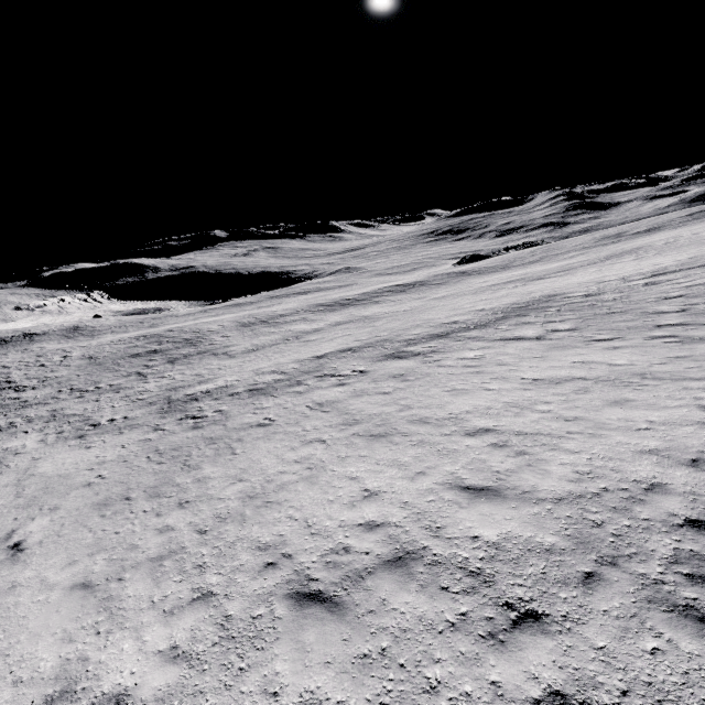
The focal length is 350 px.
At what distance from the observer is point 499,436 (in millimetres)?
9969

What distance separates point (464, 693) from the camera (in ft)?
14.7

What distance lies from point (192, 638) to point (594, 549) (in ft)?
23.3

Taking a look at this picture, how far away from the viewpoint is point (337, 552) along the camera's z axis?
23.7 feet

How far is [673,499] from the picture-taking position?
6.65 m

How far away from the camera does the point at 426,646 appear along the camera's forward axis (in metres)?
5.11

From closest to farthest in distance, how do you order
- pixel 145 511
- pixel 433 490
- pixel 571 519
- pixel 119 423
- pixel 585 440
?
pixel 571 519 → pixel 433 490 → pixel 585 440 → pixel 145 511 → pixel 119 423

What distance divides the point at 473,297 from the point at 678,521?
96.6 ft

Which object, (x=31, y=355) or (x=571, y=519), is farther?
(x=31, y=355)

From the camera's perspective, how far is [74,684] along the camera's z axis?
5805mm

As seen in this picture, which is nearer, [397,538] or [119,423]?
[397,538]

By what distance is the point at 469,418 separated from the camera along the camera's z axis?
37.4 ft

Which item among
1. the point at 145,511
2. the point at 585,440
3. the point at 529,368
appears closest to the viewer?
the point at 585,440

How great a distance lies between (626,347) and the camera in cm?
1402

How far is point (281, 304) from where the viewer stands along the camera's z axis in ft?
245

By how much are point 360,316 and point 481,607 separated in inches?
1421

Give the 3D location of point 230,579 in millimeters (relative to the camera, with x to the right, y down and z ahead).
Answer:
(-2490, 4653, 7211)

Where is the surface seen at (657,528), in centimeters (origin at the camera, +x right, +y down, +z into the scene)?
(532, 307, 615)

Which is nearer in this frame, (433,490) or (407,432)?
(433,490)

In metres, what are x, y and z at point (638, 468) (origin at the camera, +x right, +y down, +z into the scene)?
(6.16, 2.51, 7.60)

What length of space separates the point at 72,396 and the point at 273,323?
22695 mm

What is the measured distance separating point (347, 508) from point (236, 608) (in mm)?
2993

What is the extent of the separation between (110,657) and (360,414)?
9230mm
